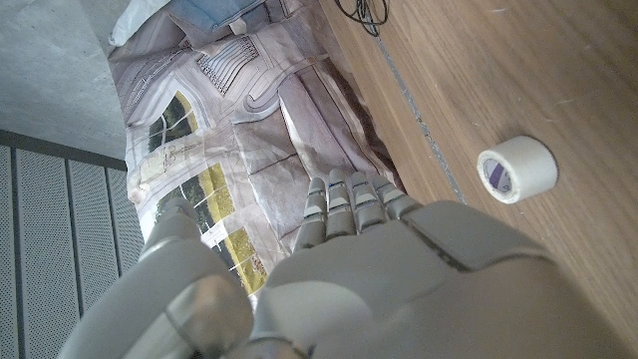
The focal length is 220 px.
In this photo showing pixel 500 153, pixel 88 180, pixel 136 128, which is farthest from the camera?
pixel 88 180

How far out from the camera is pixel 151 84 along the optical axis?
0.801 meters

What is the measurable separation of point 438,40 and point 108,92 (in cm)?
141.1

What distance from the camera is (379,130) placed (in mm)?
597

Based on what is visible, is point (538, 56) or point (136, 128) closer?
point (538, 56)

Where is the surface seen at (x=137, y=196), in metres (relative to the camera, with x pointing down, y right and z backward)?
(0.033, -0.558, -0.699)

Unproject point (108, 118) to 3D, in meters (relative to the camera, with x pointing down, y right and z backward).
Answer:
(-0.328, -1.094, -1.178)

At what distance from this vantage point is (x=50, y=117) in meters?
1.068

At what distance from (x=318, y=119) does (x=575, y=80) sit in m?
0.530

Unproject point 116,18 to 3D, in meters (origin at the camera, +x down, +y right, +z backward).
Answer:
(-0.569, -0.734, -0.823)

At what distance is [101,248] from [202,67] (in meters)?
1.134

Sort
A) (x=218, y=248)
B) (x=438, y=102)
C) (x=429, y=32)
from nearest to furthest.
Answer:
(x=429, y=32) < (x=438, y=102) < (x=218, y=248)

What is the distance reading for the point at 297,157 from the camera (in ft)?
2.057

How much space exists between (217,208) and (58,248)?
1095 mm

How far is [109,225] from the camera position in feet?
4.166

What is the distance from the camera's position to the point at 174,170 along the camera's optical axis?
2.141 feet

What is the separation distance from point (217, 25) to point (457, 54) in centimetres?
90.2

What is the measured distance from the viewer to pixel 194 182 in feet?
2.056

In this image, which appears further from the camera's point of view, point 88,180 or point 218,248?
point 88,180

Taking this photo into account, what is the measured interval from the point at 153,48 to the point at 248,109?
1.638ft

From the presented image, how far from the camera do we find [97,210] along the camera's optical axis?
1.252m

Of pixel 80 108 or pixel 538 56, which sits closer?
pixel 538 56

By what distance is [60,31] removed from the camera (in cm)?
80.1
